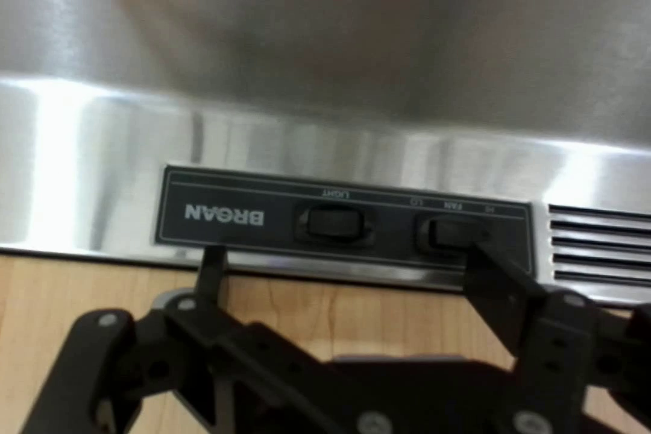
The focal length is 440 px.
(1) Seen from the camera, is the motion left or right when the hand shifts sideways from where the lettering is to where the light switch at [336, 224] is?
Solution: right
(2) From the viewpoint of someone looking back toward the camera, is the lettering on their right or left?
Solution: right
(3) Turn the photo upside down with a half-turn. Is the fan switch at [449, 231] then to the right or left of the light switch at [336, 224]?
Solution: left
